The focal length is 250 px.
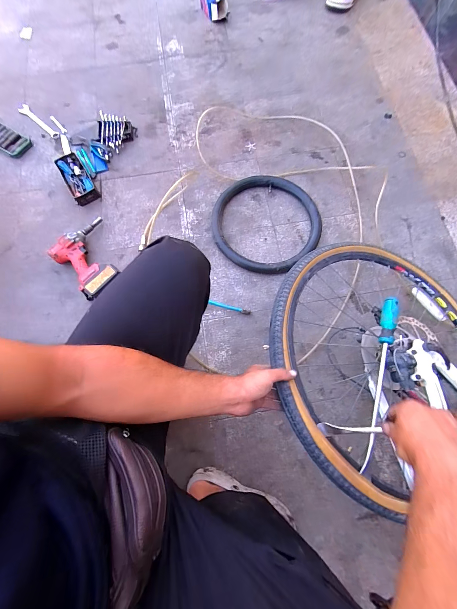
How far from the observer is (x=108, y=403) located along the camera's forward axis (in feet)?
1.077

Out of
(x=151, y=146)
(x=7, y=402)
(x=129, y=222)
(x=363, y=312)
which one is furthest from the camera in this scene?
(x=151, y=146)

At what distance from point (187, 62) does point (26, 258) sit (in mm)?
1082

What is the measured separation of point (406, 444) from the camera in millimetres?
302

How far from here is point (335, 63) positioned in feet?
3.632

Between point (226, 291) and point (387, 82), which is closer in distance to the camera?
point (226, 291)

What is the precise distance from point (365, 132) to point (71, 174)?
1156 mm

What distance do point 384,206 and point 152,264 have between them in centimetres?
89.6

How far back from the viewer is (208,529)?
358 millimetres

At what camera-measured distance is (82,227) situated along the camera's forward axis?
88.9 cm

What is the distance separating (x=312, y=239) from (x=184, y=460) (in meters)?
0.798

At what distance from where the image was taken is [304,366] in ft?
2.552

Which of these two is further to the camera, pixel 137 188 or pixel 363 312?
pixel 137 188

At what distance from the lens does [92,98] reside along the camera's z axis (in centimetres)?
105.2

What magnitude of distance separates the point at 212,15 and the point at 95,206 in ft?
3.651

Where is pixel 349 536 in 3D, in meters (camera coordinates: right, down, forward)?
(0.316, 0.607, 0.658)

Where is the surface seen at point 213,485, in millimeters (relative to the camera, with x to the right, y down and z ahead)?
(-38, 457, 635)

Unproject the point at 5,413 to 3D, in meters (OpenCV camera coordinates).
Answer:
(-0.223, 0.109, 0.252)

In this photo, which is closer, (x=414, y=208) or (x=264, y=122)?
(x=414, y=208)

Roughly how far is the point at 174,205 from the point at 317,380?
30.63 inches

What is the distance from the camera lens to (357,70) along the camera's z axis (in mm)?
1098

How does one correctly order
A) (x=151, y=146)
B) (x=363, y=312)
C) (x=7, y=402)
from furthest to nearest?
(x=151, y=146) > (x=363, y=312) > (x=7, y=402)

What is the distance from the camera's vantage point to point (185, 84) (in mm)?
1104
